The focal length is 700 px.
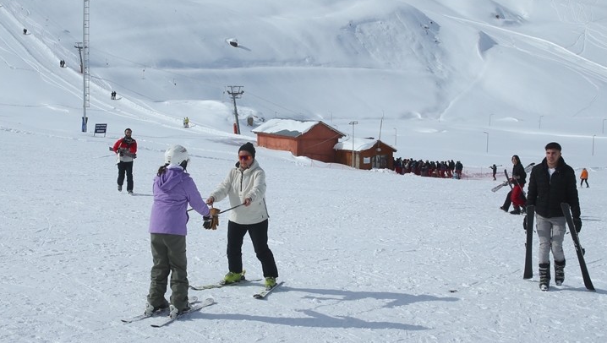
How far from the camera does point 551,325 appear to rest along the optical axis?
7.02 meters

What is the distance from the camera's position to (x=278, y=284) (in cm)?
775

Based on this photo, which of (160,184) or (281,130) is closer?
(160,184)

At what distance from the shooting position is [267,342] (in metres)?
5.87

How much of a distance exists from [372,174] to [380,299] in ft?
66.8

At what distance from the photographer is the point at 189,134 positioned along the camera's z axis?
41868mm

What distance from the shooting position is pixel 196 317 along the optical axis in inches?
251

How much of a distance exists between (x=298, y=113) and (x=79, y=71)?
22.3 m

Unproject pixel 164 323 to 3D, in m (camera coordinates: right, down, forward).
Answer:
(-1.22, 1.34, 6.07)

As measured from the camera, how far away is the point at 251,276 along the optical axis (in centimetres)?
813

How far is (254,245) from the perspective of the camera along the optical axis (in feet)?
24.1

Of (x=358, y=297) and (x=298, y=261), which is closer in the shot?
(x=358, y=297)

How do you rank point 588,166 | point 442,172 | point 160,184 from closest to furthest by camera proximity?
point 160,184
point 442,172
point 588,166

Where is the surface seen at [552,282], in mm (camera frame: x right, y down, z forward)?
(3013, 1355, 8904)

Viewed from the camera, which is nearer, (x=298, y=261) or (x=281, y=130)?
(x=298, y=261)

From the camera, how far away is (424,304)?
290 inches

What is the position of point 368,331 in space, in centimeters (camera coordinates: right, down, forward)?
(57, 143, 635)

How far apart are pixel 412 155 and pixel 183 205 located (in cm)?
4175

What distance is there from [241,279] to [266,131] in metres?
40.0

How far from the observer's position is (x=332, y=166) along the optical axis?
121 ft

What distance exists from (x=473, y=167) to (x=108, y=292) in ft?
122

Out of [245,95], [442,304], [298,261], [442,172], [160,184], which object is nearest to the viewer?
[160,184]

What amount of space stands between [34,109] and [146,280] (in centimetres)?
4603
